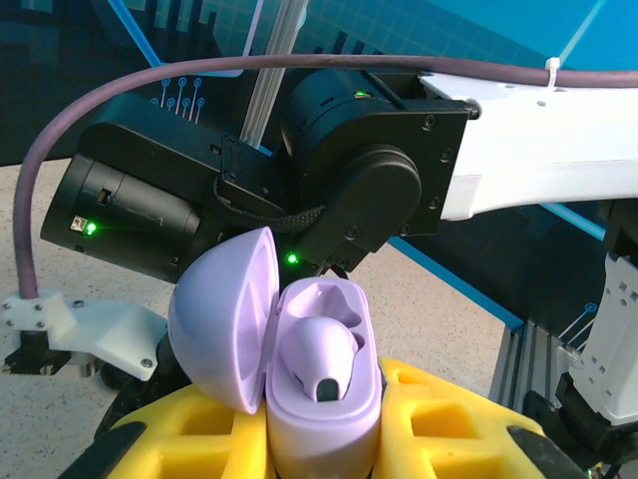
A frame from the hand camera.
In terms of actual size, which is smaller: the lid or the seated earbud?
the seated earbud
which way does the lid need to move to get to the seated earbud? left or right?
right
